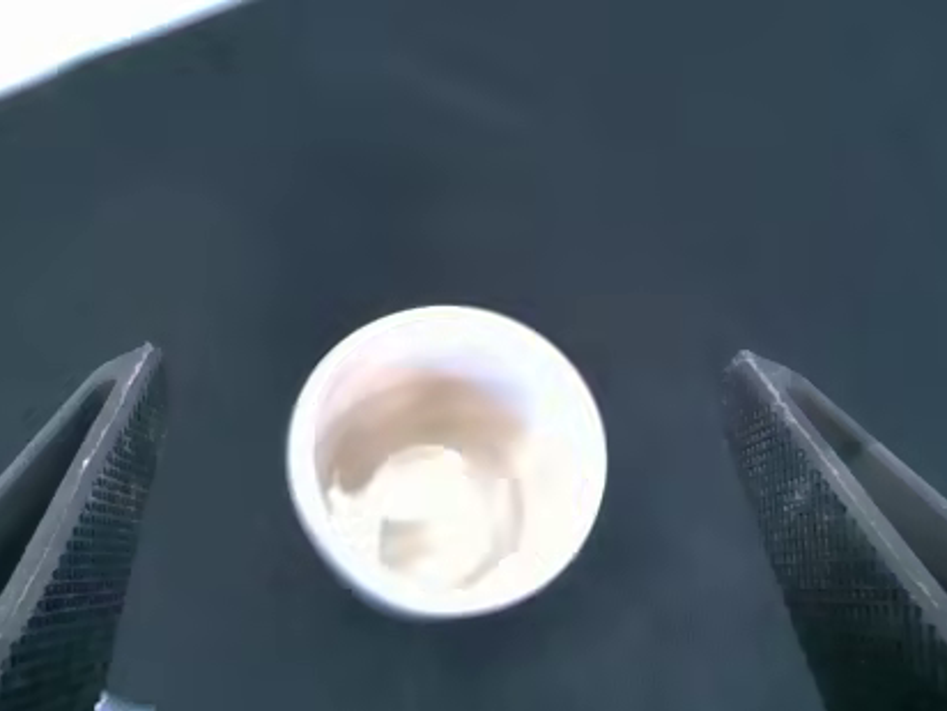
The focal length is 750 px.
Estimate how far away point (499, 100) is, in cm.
33.7
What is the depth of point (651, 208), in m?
0.319
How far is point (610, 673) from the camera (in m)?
0.252
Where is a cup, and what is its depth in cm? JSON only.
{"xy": [426, 475], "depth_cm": 26.0}
